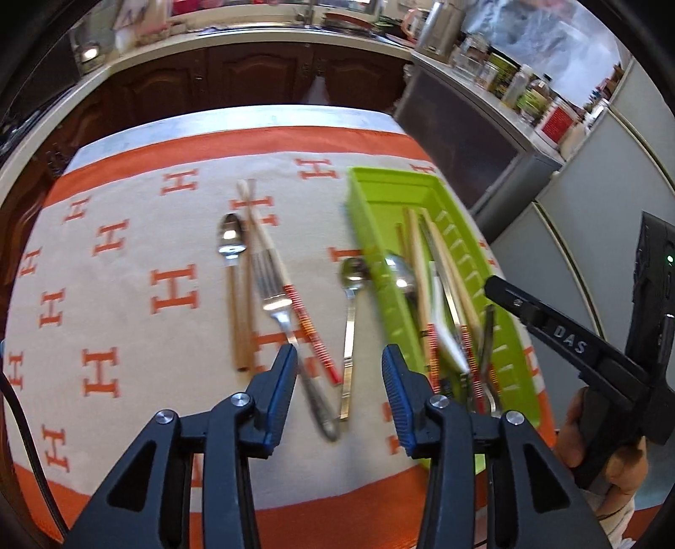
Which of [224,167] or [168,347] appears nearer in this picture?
[168,347]

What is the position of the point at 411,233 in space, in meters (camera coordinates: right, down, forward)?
(0.083, -0.058, 0.273)

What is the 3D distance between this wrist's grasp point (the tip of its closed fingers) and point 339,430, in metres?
0.088

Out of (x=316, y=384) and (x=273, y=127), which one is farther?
(x=273, y=127)

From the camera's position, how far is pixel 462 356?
7.83 inches

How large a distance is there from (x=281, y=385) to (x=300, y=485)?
4.95 inches

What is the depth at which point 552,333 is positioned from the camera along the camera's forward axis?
10.3 cm

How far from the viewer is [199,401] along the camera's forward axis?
0.164 m

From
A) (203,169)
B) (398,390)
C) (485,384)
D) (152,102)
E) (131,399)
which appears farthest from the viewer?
(152,102)

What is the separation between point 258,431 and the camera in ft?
0.225

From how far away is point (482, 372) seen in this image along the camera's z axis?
7.99 inches

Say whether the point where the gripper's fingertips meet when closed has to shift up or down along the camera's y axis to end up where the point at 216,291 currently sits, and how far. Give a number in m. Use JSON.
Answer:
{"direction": "up", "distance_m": 0.031}

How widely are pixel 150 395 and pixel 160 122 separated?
459 mm

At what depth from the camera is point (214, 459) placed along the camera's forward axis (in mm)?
51

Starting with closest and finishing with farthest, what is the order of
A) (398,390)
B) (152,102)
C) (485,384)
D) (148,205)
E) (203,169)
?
(398,390), (485,384), (148,205), (203,169), (152,102)

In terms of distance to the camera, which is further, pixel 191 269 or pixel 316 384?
pixel 191 269

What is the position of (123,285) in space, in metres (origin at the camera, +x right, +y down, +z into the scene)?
(-0.203, -0.001, 0.188)

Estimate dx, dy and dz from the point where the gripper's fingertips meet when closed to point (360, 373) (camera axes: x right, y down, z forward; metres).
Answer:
(0.020, 0.036, 0.070)

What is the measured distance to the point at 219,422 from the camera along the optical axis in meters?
0.065

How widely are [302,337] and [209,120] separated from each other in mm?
399

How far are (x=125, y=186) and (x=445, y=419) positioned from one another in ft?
1.300

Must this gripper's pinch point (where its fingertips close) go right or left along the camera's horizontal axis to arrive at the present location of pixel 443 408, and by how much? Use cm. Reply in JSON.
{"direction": "right", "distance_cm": 3.5}

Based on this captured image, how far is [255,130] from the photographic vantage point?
0.331 metres

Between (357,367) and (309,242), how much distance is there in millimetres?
126

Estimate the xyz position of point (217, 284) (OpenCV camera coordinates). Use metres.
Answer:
(-0.103, -0.002, 0.211)

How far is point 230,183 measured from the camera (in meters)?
0.269

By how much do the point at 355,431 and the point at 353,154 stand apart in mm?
342
